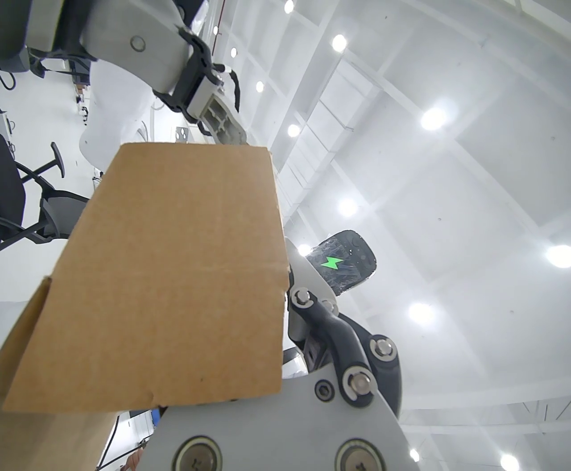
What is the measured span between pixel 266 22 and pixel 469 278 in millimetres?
8148

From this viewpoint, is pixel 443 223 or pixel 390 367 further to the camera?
pixel 443 223

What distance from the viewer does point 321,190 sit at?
253.05 inches

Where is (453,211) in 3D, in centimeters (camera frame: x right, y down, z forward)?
(355.2, -60.7, 416.7)

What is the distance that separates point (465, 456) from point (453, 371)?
2.23 metres

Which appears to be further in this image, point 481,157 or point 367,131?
point 367,131

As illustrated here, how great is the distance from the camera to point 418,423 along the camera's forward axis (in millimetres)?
5165

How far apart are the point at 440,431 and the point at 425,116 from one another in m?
7.29

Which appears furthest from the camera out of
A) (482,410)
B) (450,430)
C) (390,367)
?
(450,430)

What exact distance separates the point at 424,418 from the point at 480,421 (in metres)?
1.31

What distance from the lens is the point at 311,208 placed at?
6832 mm

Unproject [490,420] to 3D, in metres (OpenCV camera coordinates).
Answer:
(4.545, 3.827, 3.935)

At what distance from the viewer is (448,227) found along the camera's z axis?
427.8cm

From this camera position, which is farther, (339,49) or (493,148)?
(339,49)

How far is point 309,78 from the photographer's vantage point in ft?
17.81

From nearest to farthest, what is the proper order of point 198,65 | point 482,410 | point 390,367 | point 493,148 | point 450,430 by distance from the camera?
point 390,367, point 198,65, point 493,148, point 482,410, point 450,430

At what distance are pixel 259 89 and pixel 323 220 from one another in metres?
4.39

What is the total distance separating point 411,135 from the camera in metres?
4.45

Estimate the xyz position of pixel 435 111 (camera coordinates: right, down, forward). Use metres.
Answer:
(3.187, -2.630, 4.102)

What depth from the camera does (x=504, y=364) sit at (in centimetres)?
374.1

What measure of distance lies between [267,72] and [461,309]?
776.5 centimetres

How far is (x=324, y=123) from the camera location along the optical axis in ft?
18.83

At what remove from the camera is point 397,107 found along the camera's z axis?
4531mm
